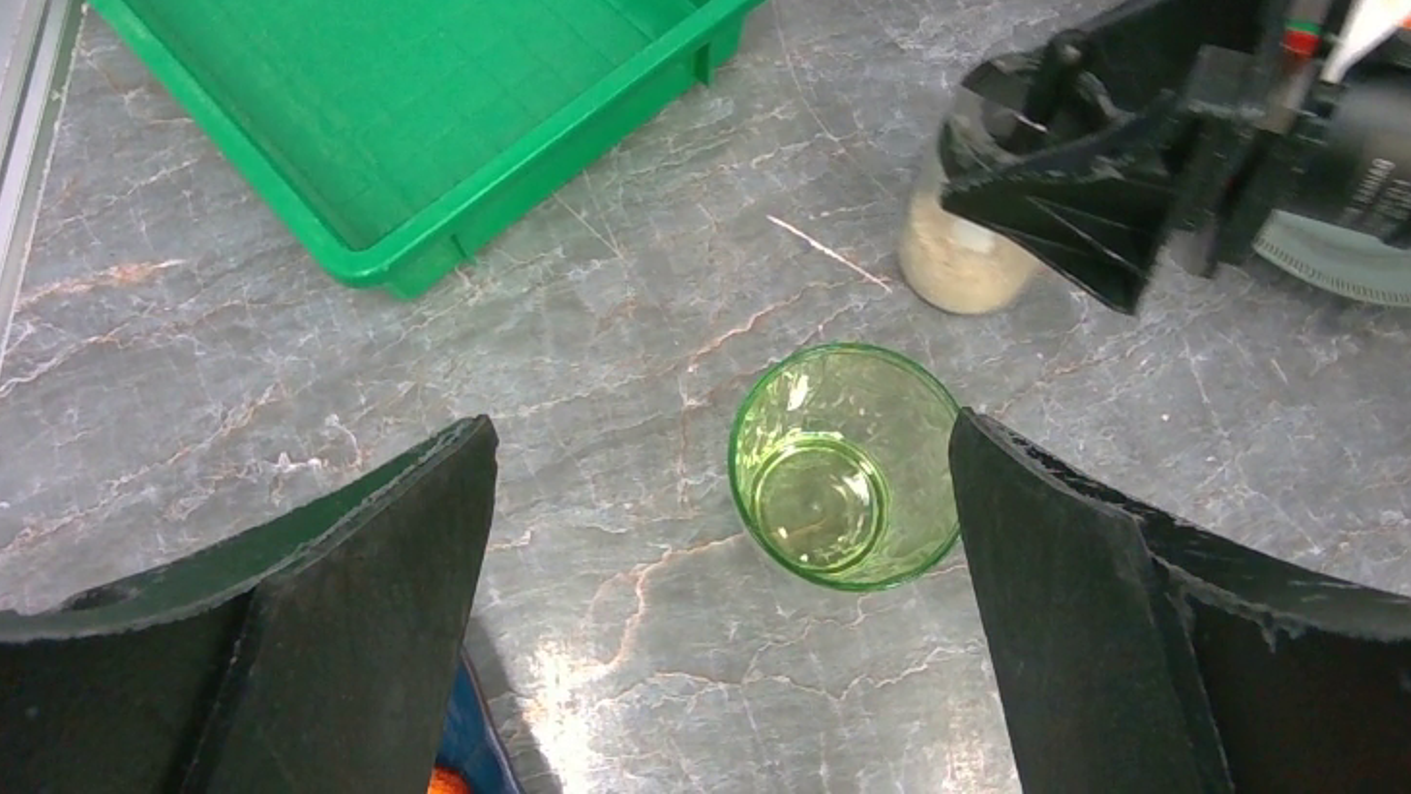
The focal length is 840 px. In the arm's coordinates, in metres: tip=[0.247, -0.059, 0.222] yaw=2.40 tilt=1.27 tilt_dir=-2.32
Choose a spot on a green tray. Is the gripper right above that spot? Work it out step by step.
Green tray: pixel (417, 28)
Going straight down, the gripper lands at: (706, 578)
Gap right in the image ≈ -0.156 m
Gap up in the image ≈ 0.275 m
Image right, in the arm's axes = (cos(yaw), sin(yaw)) = (cos(2.40), sin(2.40)) = (-0.737, 0.675)
Image up, in the arm's axes = (-sin(yaw), cos(yaw)) = (-0.675, -0.737)
Move = gap right * image right + gap up * image up = -0.156 * (-0.737, 0.675) + 0.275 * (-0.675, -0.737) = (-0.071, -0.308) m
Goal = tip + move = (0.247, -0.059) + (-0.071, -0.308) = (0.176, -0.367) m
Distance to move = sqrt((-0.071)^2 + (-0.308)^2) = 0.316 m
Lined up (within 0.02 m)? 0.316 >= 0.02, so no
